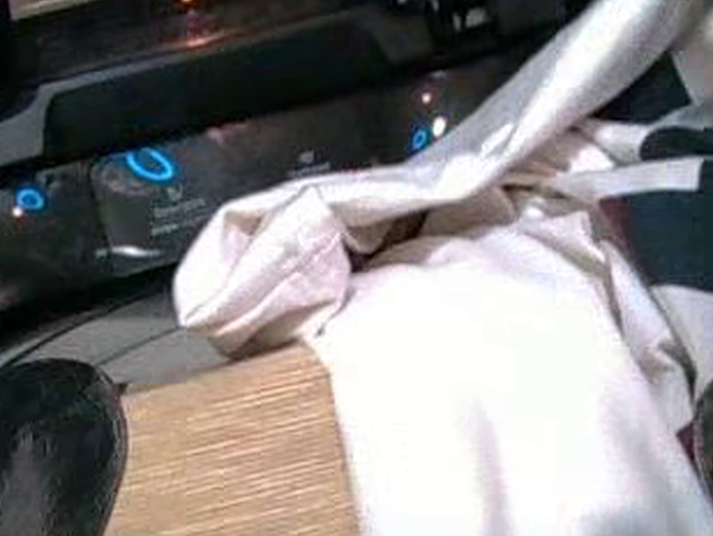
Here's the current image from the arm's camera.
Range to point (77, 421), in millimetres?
Roughly 88 millimetres from the viewpoint.

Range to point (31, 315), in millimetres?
Roughly 588 millimetres from the viewpoint.

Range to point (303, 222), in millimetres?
Roughly 200 millimetres from the viewpoint.

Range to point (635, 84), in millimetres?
Roughly 237 millimetres from the viewpoint.

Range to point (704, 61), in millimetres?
Roughly 236 millimetres from the viewpoint.

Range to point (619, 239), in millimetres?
Roughly 200 millimetres from the viewpoint.

